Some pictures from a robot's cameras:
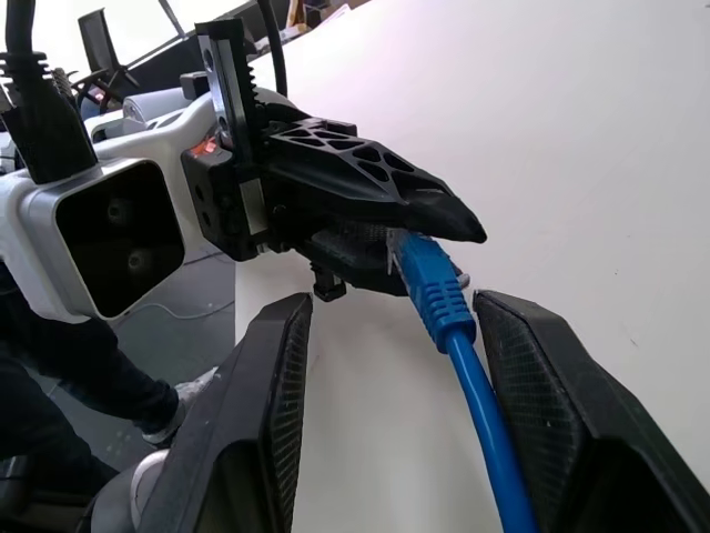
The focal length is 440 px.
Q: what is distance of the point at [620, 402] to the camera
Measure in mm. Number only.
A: 60
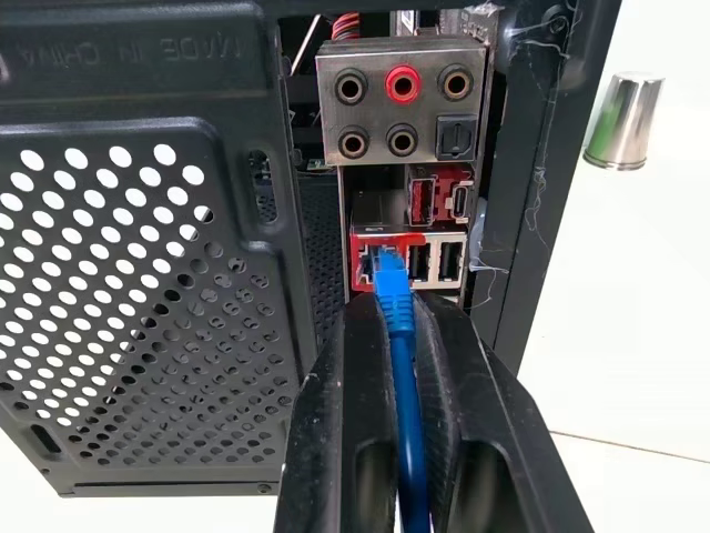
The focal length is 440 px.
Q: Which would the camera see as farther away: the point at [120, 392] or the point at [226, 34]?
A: point at [120, 392]
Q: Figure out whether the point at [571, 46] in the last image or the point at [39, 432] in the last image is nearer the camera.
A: point at [571, 46] in the last image
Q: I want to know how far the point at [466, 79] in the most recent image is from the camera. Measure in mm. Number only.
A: 94
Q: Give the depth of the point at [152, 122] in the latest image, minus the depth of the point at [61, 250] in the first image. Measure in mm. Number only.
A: -36
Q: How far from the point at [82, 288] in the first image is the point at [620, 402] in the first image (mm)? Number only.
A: 147
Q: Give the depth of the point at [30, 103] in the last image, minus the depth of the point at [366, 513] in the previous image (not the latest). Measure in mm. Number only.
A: -62
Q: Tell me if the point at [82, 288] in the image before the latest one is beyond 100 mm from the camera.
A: Yes.
